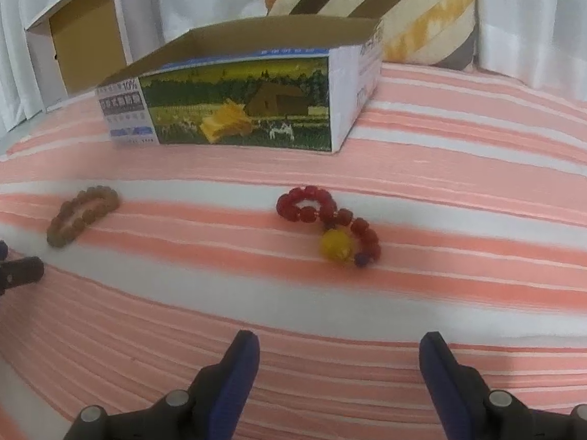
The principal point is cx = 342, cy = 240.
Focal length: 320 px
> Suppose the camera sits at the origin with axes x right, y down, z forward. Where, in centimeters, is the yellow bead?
(-0.1, -0.3, 16.1)
